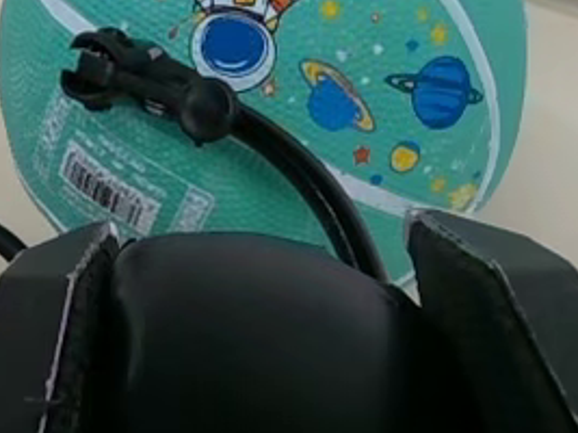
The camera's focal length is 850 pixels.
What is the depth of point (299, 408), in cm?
7.2
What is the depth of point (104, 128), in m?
0.23
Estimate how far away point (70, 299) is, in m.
0.07
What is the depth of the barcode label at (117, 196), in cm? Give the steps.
Real size: about 3.1 cm
Edges: (65, 159), (153, 222)
Size in the image = sqrt((153 - 65)^2 + (222 - 159)^2) = 108 px
Distance from the camera = focal length * real size / size in the image = 850 * 3.1 / 108 = 24.4 cm
